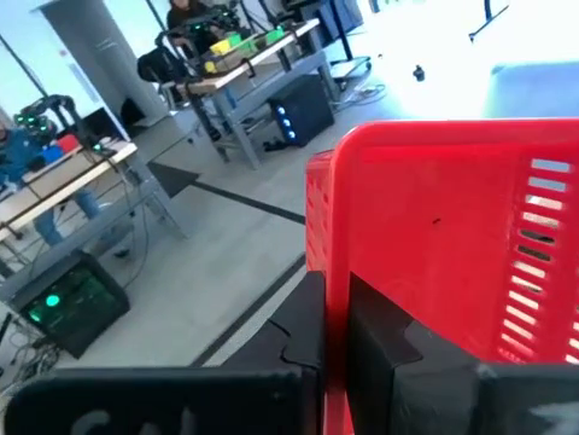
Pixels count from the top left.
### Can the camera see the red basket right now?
Yes

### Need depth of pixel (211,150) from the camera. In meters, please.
4.51 m

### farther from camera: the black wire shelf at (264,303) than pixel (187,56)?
There isn't a black wire shelf in this view.

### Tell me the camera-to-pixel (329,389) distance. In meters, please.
0.08 m

